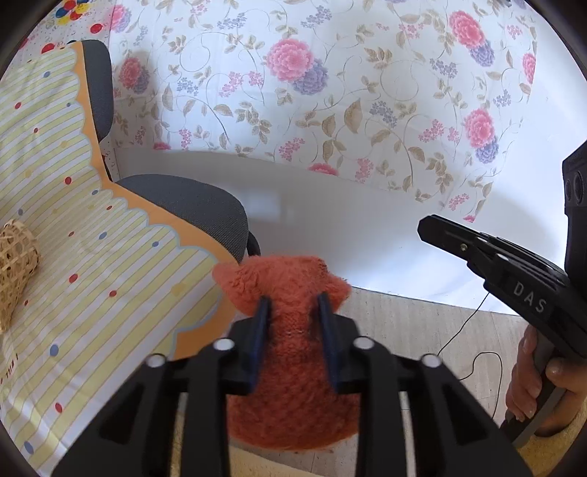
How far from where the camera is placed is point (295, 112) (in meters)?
0.460

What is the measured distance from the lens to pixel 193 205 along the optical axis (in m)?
0.283

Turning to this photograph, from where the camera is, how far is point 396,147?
0.469m

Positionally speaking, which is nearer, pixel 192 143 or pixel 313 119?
pixel 313 119

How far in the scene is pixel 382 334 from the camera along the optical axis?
27.90 inches

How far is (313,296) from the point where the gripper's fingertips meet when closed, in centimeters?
2.2

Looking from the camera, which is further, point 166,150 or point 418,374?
point 166,150

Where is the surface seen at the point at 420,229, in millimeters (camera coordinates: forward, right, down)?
(141, 89, -13)

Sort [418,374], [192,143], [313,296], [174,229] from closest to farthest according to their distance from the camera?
[418,374] < [313,296] < [174,229] < [192,143]

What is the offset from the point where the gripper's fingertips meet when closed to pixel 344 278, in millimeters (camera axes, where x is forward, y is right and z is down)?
(675, 187, 77)

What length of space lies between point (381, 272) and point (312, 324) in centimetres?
72.1

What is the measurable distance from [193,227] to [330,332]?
22.3 centimetres

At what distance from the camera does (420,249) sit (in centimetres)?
65.7

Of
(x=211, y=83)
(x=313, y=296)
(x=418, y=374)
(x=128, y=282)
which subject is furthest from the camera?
(x=211, y=83)

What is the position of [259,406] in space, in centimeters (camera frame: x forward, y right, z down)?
(8.2, -1.5, 7.1)

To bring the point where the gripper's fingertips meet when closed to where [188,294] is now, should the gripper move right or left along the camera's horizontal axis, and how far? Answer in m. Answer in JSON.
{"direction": "left", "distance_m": 0.101}

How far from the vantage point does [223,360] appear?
0.233 feet

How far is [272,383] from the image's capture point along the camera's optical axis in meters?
0.090

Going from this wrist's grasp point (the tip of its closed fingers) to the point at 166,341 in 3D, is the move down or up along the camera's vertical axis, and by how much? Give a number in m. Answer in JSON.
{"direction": "down", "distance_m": 0.048}

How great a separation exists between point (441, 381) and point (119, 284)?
0.868 feet

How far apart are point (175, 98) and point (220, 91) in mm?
146

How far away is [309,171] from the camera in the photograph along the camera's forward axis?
0.559m

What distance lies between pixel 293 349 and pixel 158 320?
14.5 centimetres

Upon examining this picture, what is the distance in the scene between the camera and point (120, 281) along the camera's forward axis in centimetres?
18.6

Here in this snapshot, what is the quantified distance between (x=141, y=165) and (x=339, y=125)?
2.120ft

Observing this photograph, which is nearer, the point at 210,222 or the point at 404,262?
the point at 210,222

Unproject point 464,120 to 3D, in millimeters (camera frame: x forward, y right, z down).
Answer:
(368, 421, -313)
